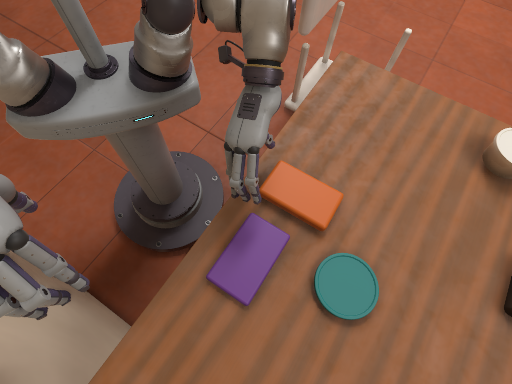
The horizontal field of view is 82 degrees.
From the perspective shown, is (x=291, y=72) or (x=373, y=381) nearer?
(x=373, y=381)

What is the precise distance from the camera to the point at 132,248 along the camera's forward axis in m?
1.408

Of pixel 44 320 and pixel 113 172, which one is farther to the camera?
pixel 113 172

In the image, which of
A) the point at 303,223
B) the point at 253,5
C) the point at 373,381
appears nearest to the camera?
the point at 253,5

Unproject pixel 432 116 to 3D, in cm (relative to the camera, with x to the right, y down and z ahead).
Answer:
(42.0, -17.9, 70.3)

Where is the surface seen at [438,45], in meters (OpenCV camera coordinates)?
(1.297, -1.041, 2.102)

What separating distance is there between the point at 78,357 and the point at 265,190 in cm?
56.0

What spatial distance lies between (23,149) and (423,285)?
1.961m

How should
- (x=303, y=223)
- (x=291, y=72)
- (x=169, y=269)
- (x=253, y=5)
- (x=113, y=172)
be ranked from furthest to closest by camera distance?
1. (x=291, y=72)
2. (x=113, y=172)
3. (x=169, y=269)
4. (x=303, y=223)
5. (x=253, y=5)

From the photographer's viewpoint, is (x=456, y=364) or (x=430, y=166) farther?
(x=430, y=166)

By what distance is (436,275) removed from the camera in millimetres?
541

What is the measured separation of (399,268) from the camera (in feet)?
1.785

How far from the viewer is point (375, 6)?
89.53 inches

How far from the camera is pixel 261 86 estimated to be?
44.0 centimetres

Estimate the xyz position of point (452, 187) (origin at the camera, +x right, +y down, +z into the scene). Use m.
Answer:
(0.413, -0.009, 0.621)

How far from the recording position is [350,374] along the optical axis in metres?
0.469

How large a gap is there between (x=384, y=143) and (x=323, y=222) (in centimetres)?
25.8

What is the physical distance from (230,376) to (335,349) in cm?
17.4

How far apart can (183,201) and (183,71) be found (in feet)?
2.356

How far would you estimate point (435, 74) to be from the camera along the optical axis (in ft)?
6.483

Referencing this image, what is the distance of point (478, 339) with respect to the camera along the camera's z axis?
0.497m

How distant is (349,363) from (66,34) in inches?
99.34

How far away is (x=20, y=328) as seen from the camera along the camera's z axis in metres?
0.603
